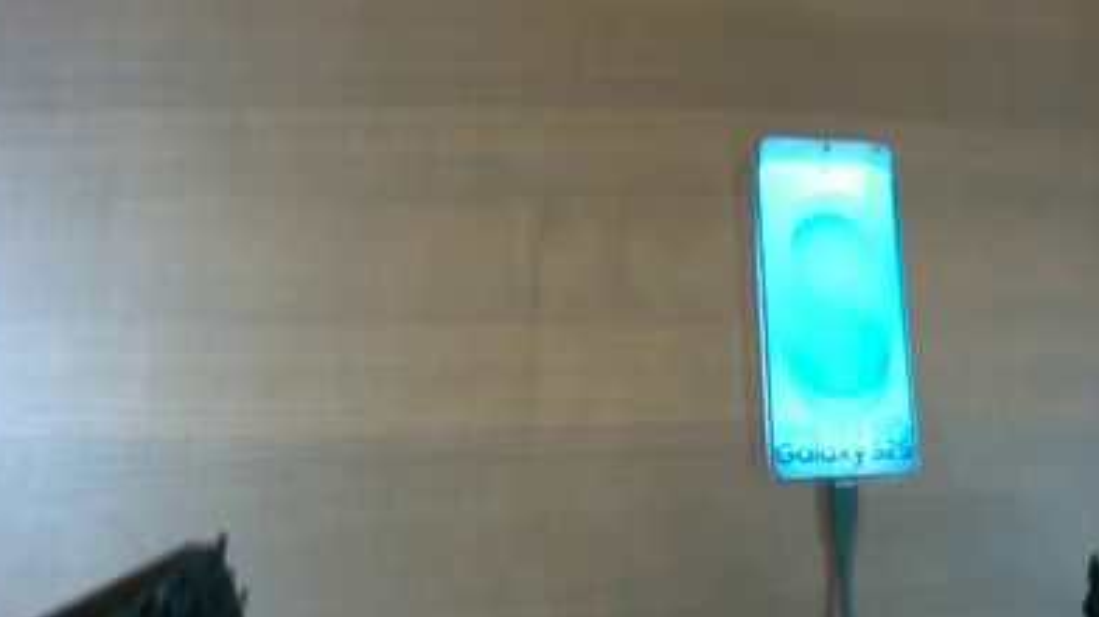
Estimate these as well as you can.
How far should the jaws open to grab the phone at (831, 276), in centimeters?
7.1 cm

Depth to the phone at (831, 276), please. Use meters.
0.411 m

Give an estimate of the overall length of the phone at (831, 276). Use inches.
6.2 in

